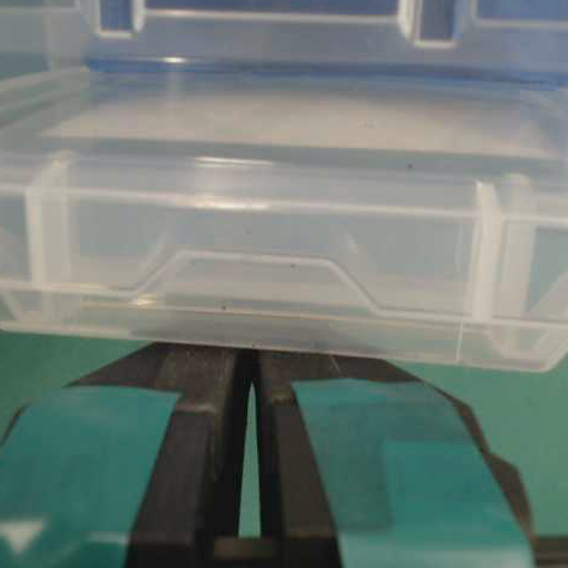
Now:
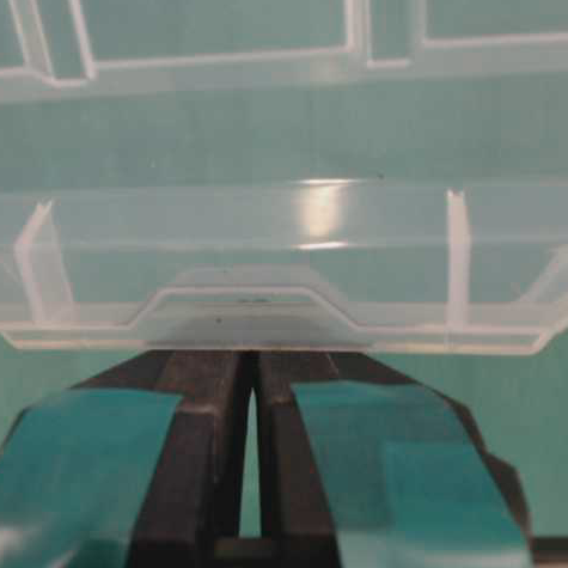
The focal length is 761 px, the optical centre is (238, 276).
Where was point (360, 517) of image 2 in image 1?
on the gripper
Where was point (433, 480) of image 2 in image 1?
on the gripper
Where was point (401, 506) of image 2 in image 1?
on the gripper
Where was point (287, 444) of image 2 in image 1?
on the gripper
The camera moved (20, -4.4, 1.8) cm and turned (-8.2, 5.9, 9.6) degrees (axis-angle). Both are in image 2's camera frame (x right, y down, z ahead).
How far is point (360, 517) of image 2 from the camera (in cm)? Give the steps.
In image 1: it moves with the camera, so can't triangulate
Depth by eye ≈ 6.8 cm
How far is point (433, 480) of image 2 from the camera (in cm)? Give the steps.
In image 1: it moves with the camera, so can't triangulate
Depth by eye ≈ 7.3 cm
